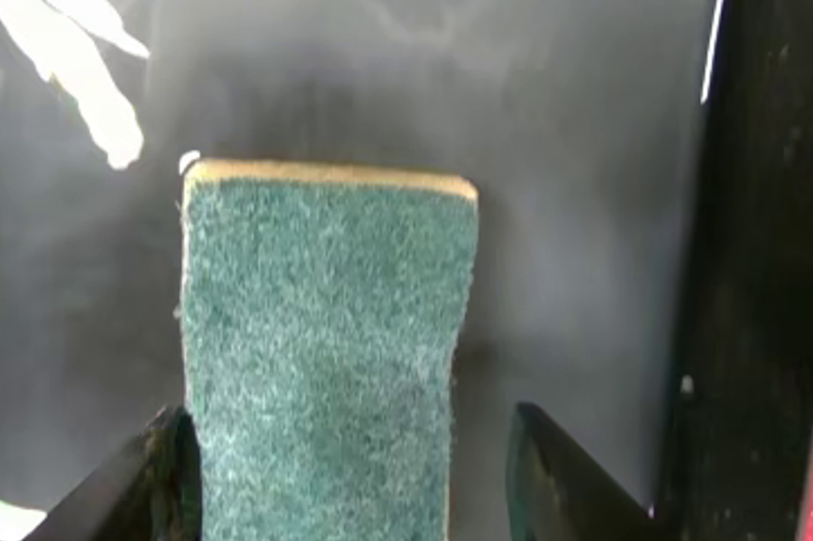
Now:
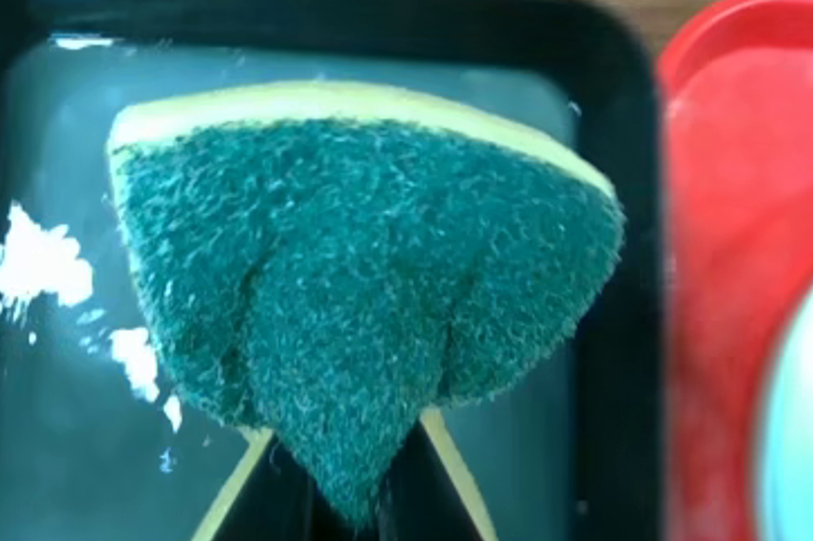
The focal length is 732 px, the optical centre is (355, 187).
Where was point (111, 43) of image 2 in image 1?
out of view
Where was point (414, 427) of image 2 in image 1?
on the gripper
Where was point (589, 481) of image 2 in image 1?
[700, 355]
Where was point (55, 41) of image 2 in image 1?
out of view
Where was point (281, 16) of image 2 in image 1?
out of view
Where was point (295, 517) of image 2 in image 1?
on the gripper
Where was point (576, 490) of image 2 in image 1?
[678, 363]
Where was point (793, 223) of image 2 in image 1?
out of view
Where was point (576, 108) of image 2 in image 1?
out of view
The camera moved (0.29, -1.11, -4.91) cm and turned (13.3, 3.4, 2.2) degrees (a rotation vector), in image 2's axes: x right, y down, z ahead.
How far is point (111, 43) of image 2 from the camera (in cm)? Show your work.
In image 1: out of view, so can't triangulate
Estimated depth ≈ 21.3 cm
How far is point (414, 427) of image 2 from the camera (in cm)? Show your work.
In image 1: it moves with the camera, so can't triangulate
Estimated depth ≈ 8.5 cm
